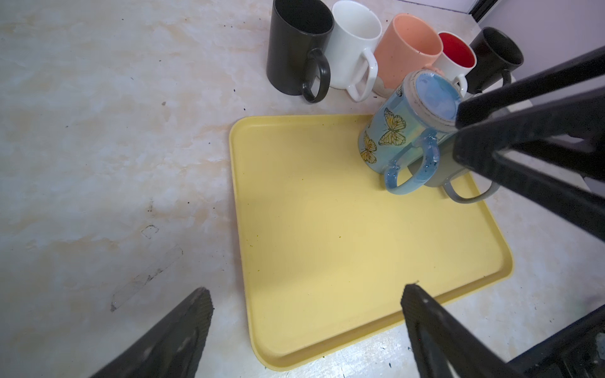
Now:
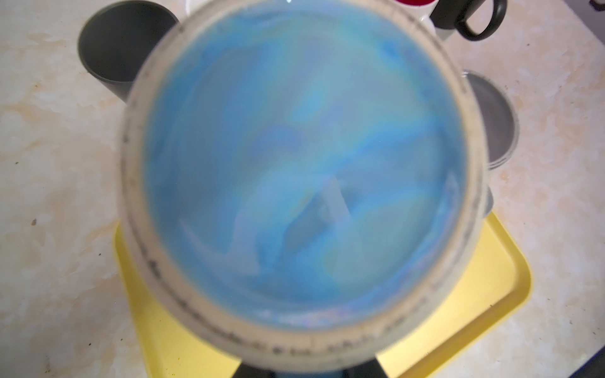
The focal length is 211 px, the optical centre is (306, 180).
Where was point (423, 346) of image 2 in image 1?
[436, 288]
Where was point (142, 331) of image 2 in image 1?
[236, 204]
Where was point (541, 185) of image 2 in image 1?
[518, 211]
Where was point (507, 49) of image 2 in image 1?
hidden
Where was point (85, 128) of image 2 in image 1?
[215, 59]
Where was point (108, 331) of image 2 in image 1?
[204, 199]
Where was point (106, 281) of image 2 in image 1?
[210, 163]
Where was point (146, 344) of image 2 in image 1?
[237, 214]
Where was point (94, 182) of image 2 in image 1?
[215, 94]
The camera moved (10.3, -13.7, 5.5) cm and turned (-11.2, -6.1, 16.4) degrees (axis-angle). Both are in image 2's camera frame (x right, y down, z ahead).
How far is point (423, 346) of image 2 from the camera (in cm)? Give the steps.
Match in image 1: (436, 288)
Lens distortion: small, but non-square pixels can throw off triangulation
Depth by eye ≈ 21.5 cm
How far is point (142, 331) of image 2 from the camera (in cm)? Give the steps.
Match in image 1: (236, 204)
Lens distortion: small, but non-square pixels can throw off triangulation
Depth by eye ≈ 19.7 cm
